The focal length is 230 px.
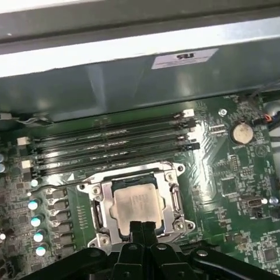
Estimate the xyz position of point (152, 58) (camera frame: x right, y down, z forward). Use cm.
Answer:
(0.6, -3.7, 10.7)

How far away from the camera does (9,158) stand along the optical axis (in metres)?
0.20

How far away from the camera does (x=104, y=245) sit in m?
0.20

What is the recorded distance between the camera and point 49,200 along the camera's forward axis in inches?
8.13

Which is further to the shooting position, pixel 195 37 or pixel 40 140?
pixel 40 140

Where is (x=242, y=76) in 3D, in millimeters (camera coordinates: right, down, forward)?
(75, -46, 174)

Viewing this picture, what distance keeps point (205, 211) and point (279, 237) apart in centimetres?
8.0

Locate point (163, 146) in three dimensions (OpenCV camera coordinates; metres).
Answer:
(0.022, 0.006, 0.221)

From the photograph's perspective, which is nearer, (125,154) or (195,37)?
(195,37)

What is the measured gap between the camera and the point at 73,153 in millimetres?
211

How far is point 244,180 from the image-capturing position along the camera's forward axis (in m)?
0.23

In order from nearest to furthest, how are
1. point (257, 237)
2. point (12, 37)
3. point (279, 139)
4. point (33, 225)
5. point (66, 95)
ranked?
point (12, 37), point (66, 95), point (33, 225), point (257, 237), point (279, 139)

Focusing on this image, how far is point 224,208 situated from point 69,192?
14.9 cm

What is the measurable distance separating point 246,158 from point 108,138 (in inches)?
5.40

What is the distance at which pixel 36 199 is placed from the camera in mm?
204

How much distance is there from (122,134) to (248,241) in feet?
0.53

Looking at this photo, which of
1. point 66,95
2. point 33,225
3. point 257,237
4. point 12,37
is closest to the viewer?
point 12,37

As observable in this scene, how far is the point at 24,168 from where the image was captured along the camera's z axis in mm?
191

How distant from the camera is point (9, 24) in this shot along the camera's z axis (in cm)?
6.6

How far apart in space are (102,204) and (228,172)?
12.5 cm

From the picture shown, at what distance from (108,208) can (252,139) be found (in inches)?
6.10

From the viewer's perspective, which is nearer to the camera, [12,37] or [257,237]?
[12,37]

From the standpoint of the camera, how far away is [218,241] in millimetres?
225
